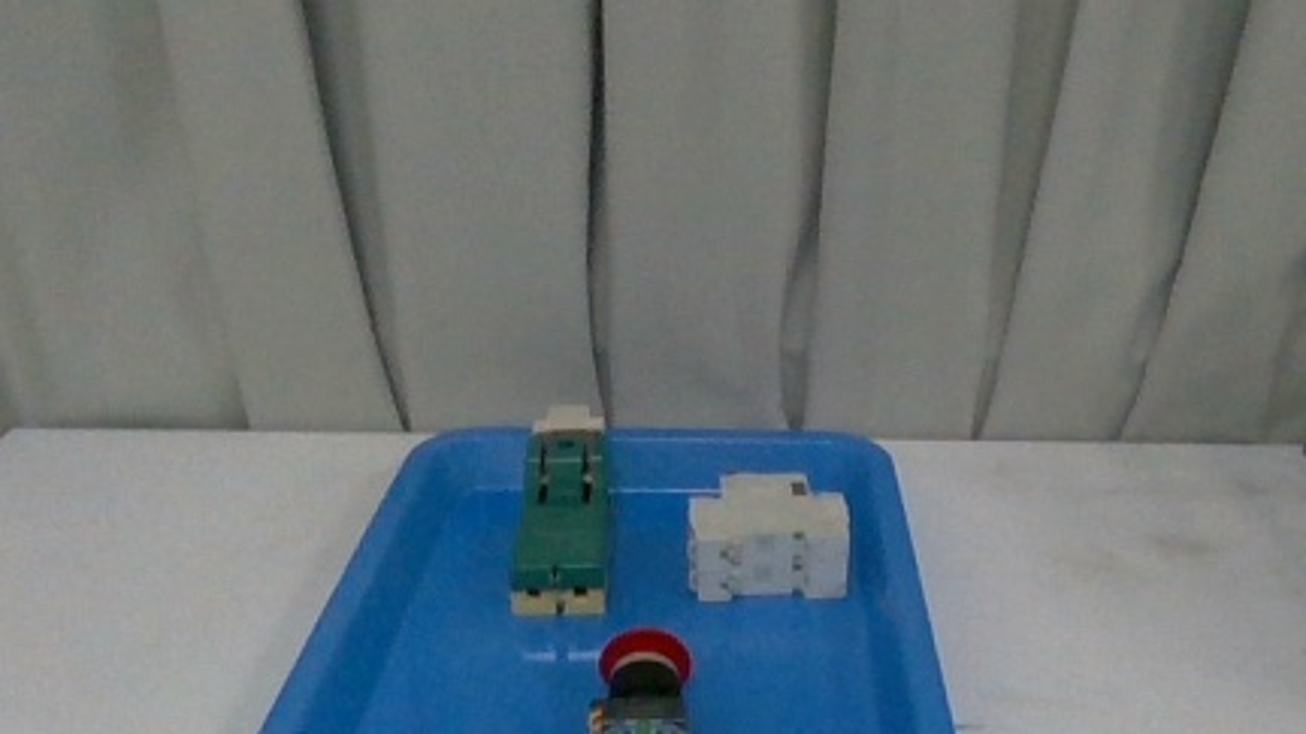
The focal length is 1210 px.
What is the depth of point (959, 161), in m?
0.640
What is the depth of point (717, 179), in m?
0.649
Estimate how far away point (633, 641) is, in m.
0.507
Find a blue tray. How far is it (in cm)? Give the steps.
Position in the image: (418, 708)
Endpoints: (309, 641), (937, 661)
Span in the image = √((937 - 309)² + (661 - 641)²) = 628 px
Real span ≈ 26.3 cm
Distance from the camera = focal length × real span / span in the image = 1210 × 26.3 / 628 = 50.7 cm
